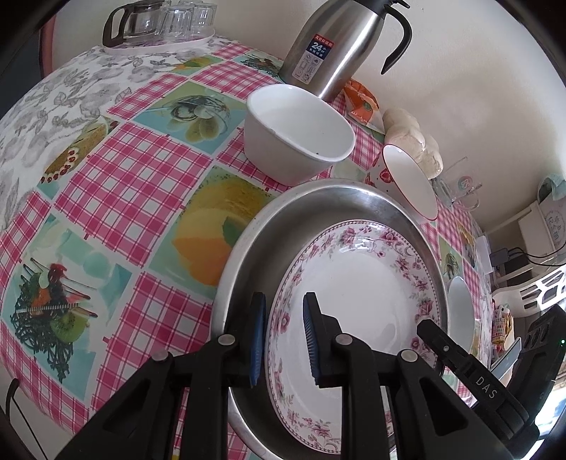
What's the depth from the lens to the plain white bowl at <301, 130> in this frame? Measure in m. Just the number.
0.243
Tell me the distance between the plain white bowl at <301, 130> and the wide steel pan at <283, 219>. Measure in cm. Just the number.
17.2
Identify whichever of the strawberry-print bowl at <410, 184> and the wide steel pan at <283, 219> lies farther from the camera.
strawberry-print bowl
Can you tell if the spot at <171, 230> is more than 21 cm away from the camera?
No
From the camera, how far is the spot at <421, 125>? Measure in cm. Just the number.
41.8
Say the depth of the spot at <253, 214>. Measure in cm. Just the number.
19.3
